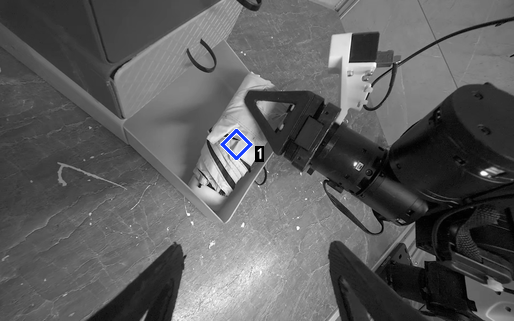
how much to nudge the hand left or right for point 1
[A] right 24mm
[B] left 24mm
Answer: B
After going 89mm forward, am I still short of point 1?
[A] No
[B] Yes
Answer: B
